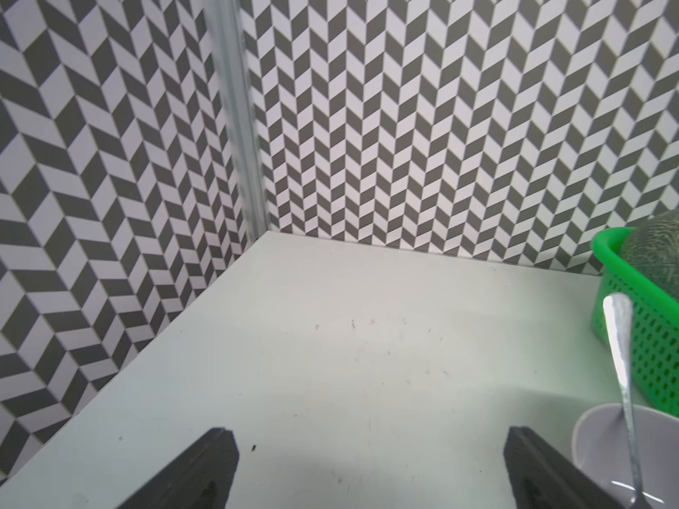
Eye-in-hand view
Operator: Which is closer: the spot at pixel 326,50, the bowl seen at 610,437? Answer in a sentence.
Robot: Between the bowl seen at 610,437 and the spot at pixel 326,50, the nearer to the camera turns out to be the bowl seen at 610,437.
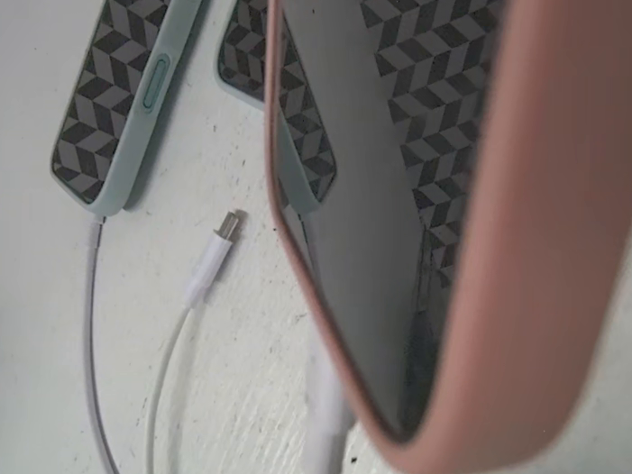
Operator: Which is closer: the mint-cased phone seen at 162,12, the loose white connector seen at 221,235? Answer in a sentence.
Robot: Between the loose white connector seen at 221,235 and the mint-cased phone seen at 162,12, the nearer to the camera turns out to be the loose white connector.
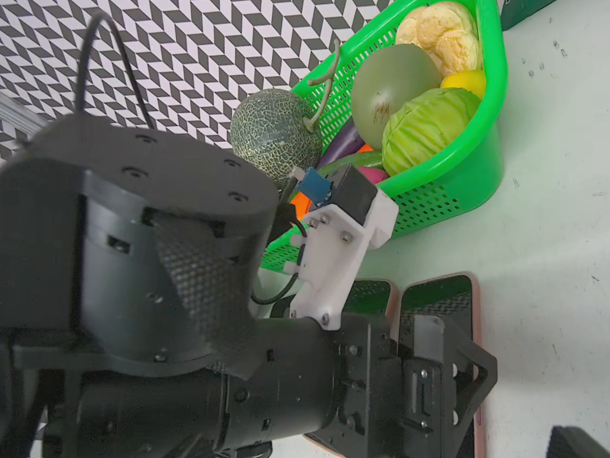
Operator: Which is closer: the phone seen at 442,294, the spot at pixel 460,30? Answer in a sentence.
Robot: Between the spot at pixel 460,30 and the phone seen at 442,294, the nearer to the camera turns out to be the phone seen at 442,294.
